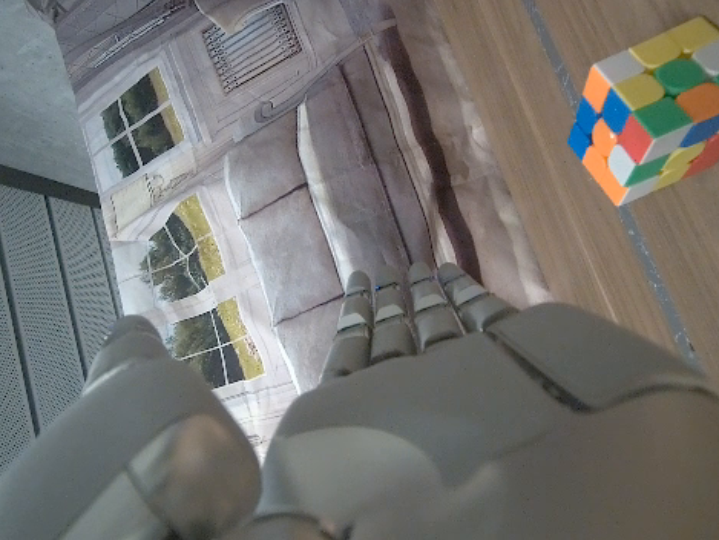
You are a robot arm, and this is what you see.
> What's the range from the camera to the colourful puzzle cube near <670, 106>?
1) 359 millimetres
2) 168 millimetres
2)
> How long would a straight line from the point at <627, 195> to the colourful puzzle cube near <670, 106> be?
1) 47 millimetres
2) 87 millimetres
1)
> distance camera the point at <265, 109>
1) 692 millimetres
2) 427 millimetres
1)
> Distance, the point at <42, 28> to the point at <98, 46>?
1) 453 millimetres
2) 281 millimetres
2)
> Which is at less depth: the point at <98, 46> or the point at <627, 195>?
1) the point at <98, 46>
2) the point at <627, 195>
2)
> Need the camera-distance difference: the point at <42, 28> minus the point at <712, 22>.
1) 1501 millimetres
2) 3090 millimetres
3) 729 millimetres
3)
